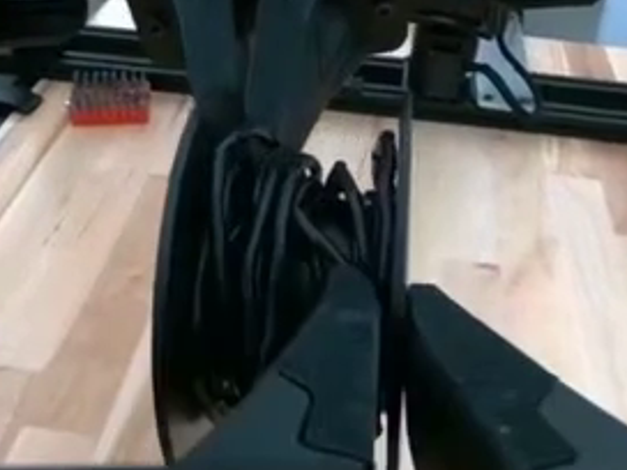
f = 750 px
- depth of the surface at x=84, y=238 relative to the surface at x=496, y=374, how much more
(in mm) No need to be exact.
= 439
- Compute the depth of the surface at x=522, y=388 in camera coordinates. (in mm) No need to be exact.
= 73
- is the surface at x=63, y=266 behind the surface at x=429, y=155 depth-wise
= nope
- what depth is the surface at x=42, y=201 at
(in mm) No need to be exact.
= 541
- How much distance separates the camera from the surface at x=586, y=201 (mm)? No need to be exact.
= 569
